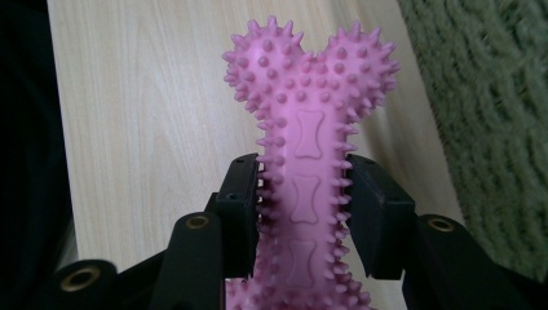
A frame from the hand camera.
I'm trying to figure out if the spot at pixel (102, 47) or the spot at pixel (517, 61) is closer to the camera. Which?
the spot at pixel (517, 61)
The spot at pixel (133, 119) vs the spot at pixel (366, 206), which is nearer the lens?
the spot at pixel (366, 206)
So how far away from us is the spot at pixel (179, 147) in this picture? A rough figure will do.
19 centimetres
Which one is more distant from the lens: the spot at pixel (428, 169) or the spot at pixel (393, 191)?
the spot at pixel (428, 169)
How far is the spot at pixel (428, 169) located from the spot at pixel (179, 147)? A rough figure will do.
16 centimetres
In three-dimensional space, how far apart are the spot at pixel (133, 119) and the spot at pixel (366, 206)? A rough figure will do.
17 centimetres
